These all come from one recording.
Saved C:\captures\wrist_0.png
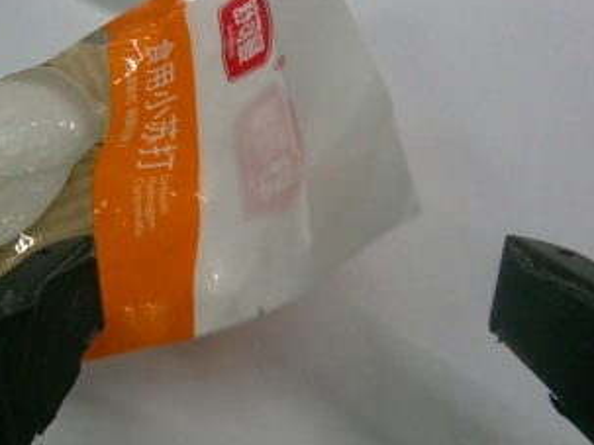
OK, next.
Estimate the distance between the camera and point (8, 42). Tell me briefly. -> The depth of point (8, 42) is 24.6 cm.
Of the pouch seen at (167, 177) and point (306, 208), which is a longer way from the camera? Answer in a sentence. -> Looking at the pouch seen at (167, 177) and point (306, 208), the one further back is the pouch seen at (167, 177).
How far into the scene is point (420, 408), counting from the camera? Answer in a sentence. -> The estimated depth of point (420, 408) from the camera is 13.3 cm.
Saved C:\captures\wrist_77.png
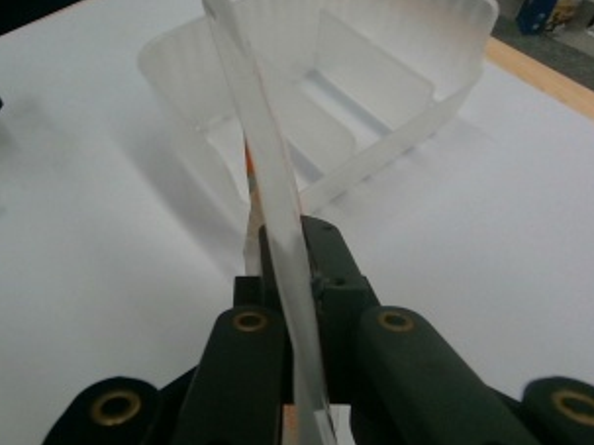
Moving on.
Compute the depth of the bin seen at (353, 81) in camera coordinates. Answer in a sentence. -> The distance from the camera to the bin seen at (353, 81) is 38.0 cm.
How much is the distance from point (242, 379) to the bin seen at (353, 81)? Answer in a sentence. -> The distance separating point (242, 379) and the bin seen at (353, 81) is roughly 35.6 cm.
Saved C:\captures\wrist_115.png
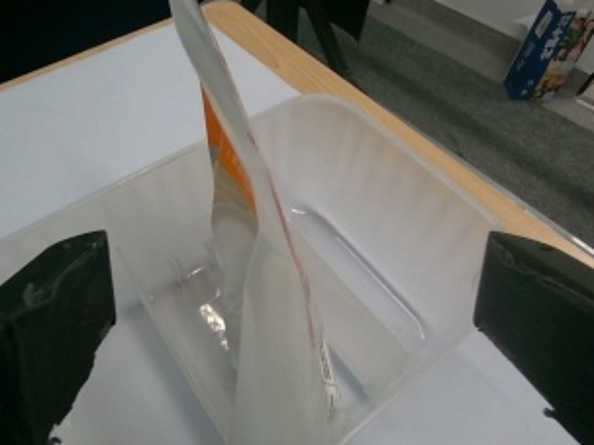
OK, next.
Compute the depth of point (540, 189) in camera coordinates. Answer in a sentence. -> Relative to the camera, point (540, 189) sits at a depth of 119.5 cm.
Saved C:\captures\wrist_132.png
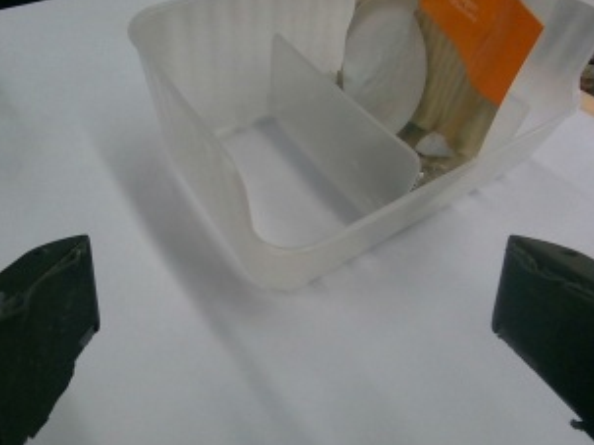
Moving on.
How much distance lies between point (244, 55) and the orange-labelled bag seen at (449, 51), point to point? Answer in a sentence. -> A straight line from point (244, 55) to the orange-labelled bag seen at (449, 51) would be 12.0 cm long.
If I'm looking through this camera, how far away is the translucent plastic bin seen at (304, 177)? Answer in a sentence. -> The translucent plastic bin seen at (304, 177) sits 27.3 cm from the camera.
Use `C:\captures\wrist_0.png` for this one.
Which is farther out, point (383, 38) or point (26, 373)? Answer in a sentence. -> Between point (383, 38) and point (26, 373), the more distant from the lens is point (383, 38).
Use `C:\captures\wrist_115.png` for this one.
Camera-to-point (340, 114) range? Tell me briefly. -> The depth of point (340, 114) is 24.2 cm.
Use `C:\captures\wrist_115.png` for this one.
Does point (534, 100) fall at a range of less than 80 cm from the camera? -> no
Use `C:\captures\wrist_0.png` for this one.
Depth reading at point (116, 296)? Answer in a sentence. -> The estimated depth of point (116, 296) from the camera is 11.0 cm.
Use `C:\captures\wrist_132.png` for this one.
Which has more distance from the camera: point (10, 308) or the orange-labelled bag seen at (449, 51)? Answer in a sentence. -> Of the two, the orange-labelled bag seen at (449, 51) and point (10, 308), the farther is the orange-labelled bag seen at (449, 51).
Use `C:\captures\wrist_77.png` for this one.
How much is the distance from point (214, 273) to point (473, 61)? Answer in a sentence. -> Measured point to point, point (214, 273) and point (473, 61) are 25.7 cm apart.
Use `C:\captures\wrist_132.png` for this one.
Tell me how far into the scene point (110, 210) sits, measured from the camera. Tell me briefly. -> The z-distance from the camera to point (110, 210) is 24.4 cm.
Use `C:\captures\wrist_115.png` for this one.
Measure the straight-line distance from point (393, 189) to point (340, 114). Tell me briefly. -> The distance from point (393, 189) to point (340, 114) is 5.1 cm.
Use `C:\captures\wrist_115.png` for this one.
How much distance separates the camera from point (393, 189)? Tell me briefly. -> The camera is separated from point (393, 189) by 23.6 cm.
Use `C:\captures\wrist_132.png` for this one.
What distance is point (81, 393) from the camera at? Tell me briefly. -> The distance from the camera to point (81, 393) is 18.3 cm.
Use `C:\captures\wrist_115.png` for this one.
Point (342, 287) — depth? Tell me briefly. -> Point (342, 287) is at a depth of 27.2 cm.
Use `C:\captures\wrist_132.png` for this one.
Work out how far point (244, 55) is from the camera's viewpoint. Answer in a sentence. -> Seen from the camera, point (244, 55) lies at a depth of 26.0 cm.
